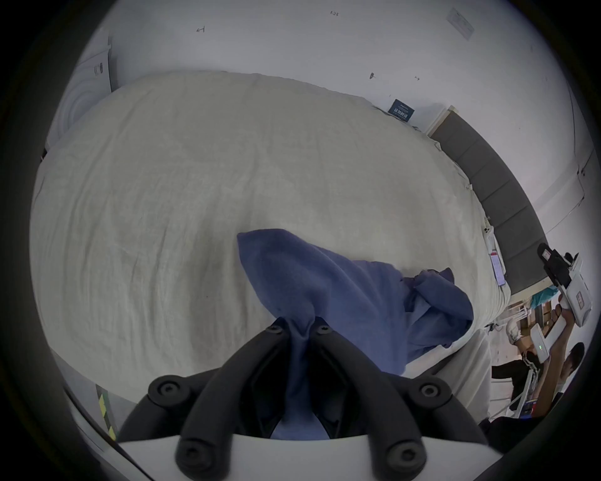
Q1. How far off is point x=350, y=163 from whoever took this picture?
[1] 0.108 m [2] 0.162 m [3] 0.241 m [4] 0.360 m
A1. 4

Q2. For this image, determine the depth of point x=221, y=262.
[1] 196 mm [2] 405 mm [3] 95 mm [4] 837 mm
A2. 1

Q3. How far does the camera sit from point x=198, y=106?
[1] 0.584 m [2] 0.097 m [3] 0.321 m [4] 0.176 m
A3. 3

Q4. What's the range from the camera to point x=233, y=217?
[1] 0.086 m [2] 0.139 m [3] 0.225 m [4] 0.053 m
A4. 3

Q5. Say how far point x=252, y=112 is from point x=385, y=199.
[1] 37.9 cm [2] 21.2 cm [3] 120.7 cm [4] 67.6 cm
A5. 1

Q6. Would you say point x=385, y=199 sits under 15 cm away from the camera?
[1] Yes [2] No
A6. 2

